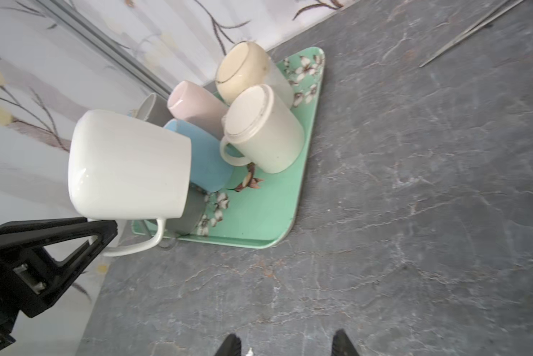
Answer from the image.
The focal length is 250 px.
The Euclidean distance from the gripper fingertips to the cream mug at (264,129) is 24.0 centimetres.
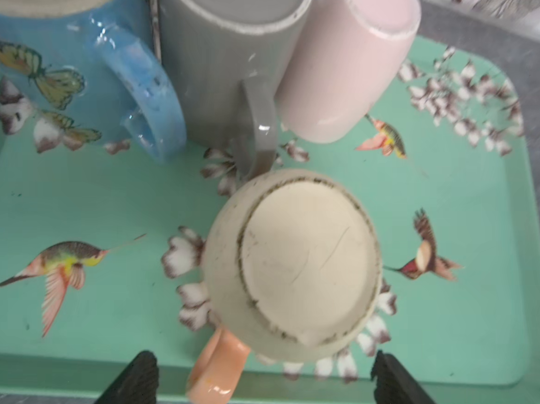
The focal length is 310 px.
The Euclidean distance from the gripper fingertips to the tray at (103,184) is 16.9 centimetres.
